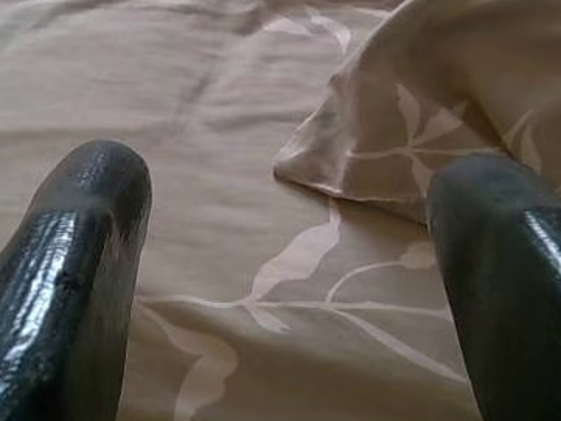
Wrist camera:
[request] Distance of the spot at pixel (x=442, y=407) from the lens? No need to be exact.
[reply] 12 in
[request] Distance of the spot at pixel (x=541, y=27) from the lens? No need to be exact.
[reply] 11 in
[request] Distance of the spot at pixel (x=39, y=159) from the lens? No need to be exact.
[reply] 14 in
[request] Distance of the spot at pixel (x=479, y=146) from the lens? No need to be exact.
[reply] 12 in
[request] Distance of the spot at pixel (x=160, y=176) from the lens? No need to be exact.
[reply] 14 in
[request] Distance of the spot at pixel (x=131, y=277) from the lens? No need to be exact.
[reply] 4 in
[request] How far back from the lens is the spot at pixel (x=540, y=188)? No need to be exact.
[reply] 3 in
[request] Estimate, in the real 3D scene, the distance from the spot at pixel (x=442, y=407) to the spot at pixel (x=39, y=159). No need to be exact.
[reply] 10 in
